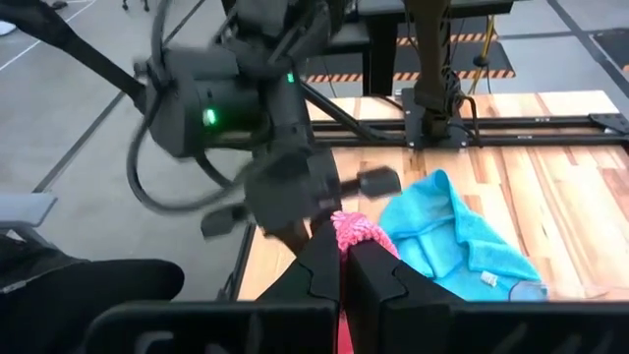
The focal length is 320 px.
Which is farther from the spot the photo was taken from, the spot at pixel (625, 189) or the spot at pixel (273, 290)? the spot at pixel (625, 189)
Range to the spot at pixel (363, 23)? 97.2 cm
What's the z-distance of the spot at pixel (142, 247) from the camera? 161.8 cm
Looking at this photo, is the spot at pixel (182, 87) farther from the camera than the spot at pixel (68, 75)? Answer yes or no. no
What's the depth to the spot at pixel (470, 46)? 233.9 cm
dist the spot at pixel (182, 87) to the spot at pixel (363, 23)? 90.0 cm
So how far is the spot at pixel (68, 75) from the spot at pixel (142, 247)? 239.4 cm
